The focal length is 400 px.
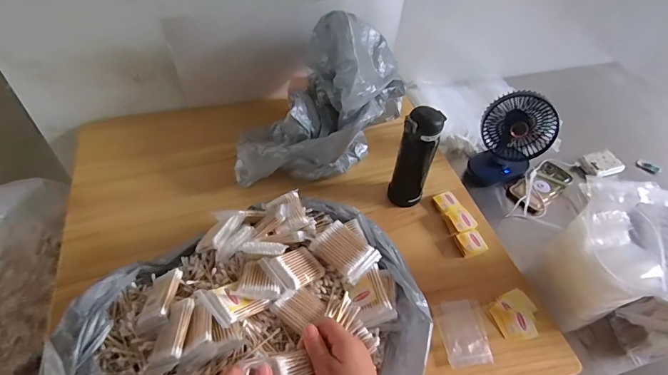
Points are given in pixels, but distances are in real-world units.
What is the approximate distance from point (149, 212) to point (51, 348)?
0.31 m

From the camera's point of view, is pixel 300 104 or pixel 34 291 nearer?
pixel 300 104

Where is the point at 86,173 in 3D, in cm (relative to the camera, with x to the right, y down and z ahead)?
(-49.7, -2.8, 80.1)

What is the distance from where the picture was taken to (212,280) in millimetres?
576

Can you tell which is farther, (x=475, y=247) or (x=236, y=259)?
(x=475, y=247)

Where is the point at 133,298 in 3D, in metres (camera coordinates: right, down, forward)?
(-0.287, 0.159, 0.571)

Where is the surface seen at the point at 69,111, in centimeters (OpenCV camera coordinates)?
(-58.1, -16.7, 87.5)

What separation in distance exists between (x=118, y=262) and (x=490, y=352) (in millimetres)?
637

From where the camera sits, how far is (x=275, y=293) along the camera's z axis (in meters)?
0.52

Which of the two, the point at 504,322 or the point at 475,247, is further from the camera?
the point at 475,247

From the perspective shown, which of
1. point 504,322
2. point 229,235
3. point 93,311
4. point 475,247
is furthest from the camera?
point 475,247

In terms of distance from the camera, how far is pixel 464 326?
639 millimetres

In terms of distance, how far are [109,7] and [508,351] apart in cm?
97.8

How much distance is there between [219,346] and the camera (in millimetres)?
477

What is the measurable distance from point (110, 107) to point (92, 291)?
55.4 cm

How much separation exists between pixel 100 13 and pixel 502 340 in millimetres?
967

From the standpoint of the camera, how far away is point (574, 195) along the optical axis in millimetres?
917

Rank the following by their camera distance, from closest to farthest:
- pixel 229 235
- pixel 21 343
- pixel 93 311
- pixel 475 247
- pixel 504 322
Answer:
pixel 93 311, pixel 229 235, pixel 504 322, pixel 475 247, pixel 21 343

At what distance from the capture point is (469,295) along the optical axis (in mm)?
687

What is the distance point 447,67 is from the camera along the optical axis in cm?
122.8

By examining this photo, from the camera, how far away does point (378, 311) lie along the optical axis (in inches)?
21.41

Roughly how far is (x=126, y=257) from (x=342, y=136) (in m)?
0.44

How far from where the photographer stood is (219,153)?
0.85m
